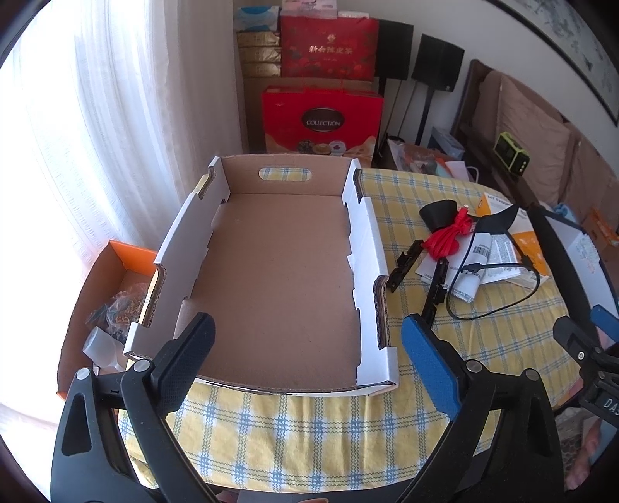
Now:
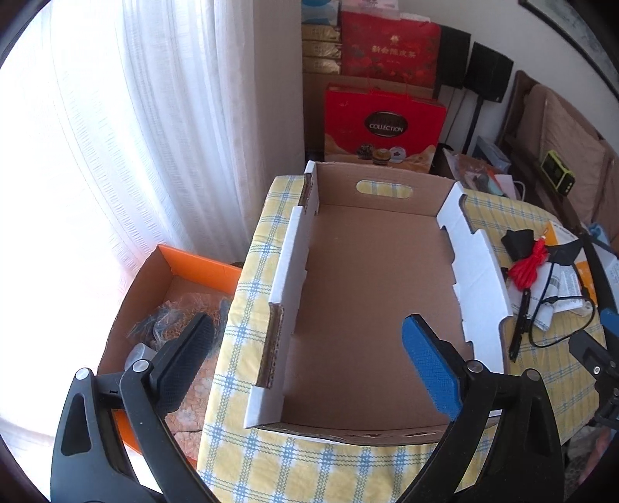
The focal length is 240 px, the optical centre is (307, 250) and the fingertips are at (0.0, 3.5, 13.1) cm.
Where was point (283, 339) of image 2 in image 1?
[165, 294]
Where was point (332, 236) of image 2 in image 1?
[234, 219]
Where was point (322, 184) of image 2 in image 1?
[229, 176]
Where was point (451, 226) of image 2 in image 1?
[349, 201]
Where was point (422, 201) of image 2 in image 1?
[323, 182]
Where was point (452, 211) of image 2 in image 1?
[349, 187]
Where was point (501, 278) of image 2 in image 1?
[380, 241]
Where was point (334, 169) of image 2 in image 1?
[235, 160]
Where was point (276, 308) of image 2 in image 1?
[159, 268]
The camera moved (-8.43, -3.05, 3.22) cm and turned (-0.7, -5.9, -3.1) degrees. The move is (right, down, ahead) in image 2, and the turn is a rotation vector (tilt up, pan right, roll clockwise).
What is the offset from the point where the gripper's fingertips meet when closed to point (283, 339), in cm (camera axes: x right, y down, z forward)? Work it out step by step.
In image 1: (165, 294)
Lens distortion: too large to triangulate
Depth by eye ~ 15.5 cm
Right of the camera ~ -1.7 cm
Down from the camera ~ 6.0 cm
From the fingertips = (right, down, depth) - fingertips = (-1.7, 6.0, 15.5) - (0.0, 3.5, 13.1) = (-1.7, 2.5, 2.4) cm
Between the fingers? no
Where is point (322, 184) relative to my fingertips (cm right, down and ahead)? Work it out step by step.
In image 1: (229, 176)
Lens distortion: too large to triangulate
Depth by eye ~ 27.2 cm
Right of the camera ~ 1.7 cm
Down from the camera ~ -7.7 cm
From the fingertips = (right, down, depth) - fingertips = (1.7, -7.7, 27.2) - (0.0, 3.5, 13.1) = (1.7, -11.2, 14.1) cm
Between the fingers? no
